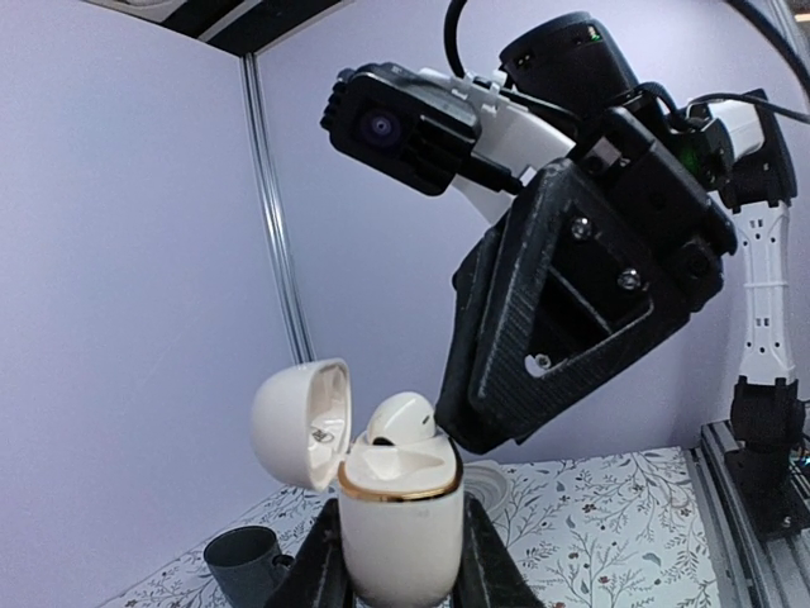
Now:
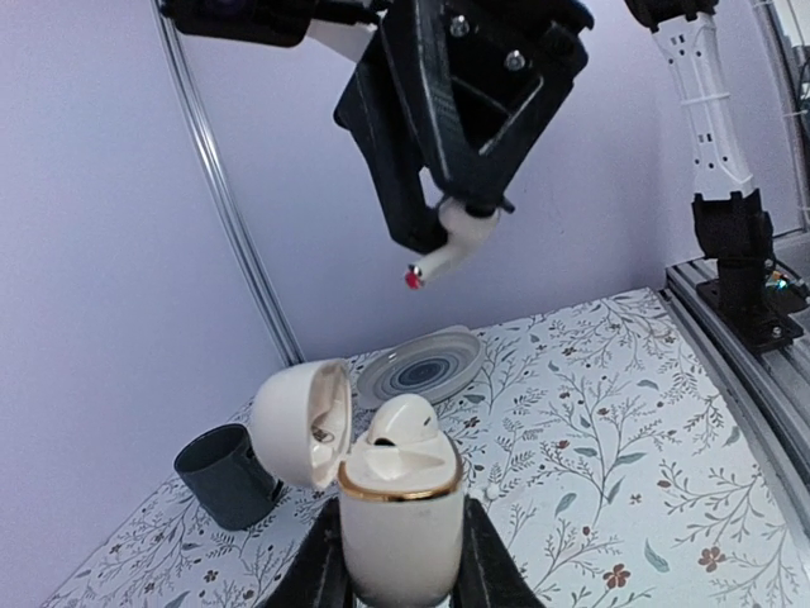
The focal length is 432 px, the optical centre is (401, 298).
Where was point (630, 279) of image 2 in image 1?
[666, 434]
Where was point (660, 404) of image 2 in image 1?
[657, 582]
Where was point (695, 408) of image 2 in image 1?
[688, 591]
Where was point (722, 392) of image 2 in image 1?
[719, 576]
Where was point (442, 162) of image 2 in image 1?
moved
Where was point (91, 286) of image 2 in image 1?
[150, 364]
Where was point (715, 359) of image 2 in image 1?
[722, 540]
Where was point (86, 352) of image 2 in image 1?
[136, 425]
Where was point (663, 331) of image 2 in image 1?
[682, 501]
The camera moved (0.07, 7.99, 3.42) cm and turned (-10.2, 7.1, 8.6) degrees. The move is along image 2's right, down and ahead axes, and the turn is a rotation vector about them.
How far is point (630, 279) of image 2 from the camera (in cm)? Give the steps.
Same point in image 1: (666, 434)
Lens distortion: too large to triangulate
Depth by eye ≈ 64.4 cm
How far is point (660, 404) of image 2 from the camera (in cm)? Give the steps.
Same point in image 1: (657, 582)
Lens distortion: too large to triangulate
Depth by eye ≈ 34.5 cm
